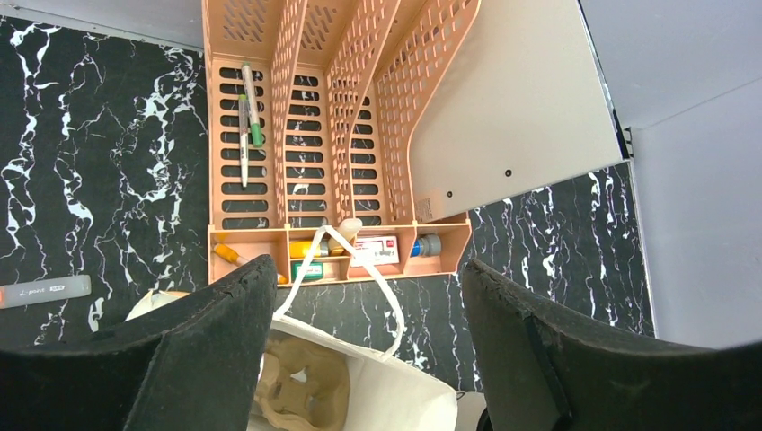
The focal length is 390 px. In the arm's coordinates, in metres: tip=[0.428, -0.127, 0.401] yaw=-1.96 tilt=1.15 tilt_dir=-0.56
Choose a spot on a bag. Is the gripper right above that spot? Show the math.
Bag: at (401, 400)
Where the gripper would land: (263, 299)
Error right in the picture ~ 0.094 m
Error up in the picture ~ -0.087 m
Picture right, in the arm's axes = (cos(yaw), sin(yaw)) = (cos(-1.96), sin(-1.96)) = (-0.379, -0.925)
Picture up, in the arm's axes = (-sin(yaw), cos(yaw)) = (0.925, -0.379)
Move = error right * picture right + error up * picture up = 0.094 * (-0.379, -0.925) + (-0.087) * (0.925, -0.379) = (-0.116, -0.054) m
Target = tip + move = (0.428, -0.127) + (-0.116, -0.054) = (0.312, -0.181) m
Distance to move = sqrt((-0.116)**2 + (-0.054)**2) = 0.128 m
Lined up (within 0.02 m)? 0.128 >= 0.02, so no
